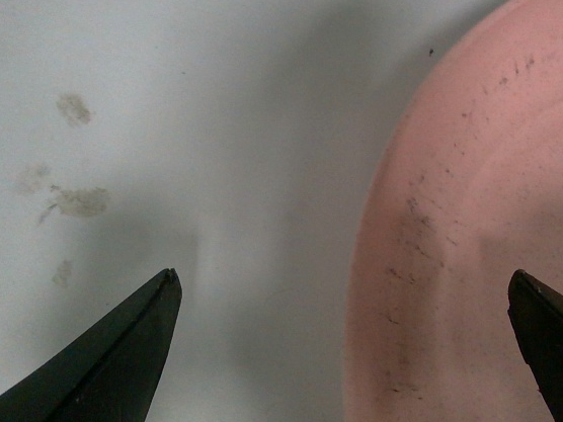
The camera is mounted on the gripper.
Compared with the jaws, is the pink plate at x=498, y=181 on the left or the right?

That's right.

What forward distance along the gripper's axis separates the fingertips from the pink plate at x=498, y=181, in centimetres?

Roughly 2.9 cm ahead of the tips.

